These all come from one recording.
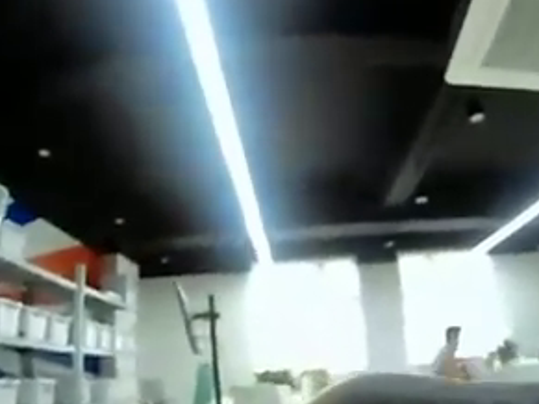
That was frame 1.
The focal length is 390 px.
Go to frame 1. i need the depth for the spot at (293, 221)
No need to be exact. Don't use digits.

four hundred sixty-nine centimetres

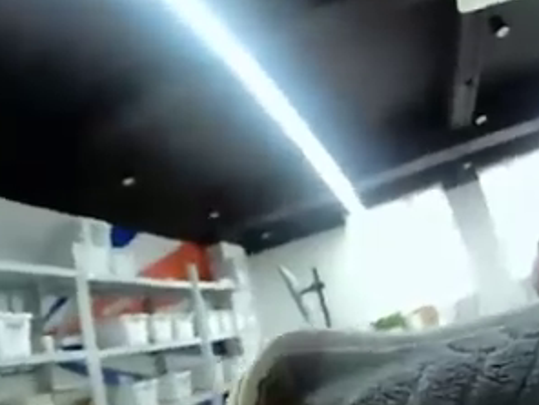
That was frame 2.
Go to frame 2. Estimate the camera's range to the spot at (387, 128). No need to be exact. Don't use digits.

three hundred seventy-seven centimetres

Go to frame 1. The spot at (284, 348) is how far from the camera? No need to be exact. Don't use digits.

five hundred thirty-six centimetres

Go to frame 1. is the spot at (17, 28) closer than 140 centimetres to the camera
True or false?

false

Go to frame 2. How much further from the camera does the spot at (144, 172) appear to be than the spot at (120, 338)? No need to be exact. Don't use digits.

sixty-three centimetres

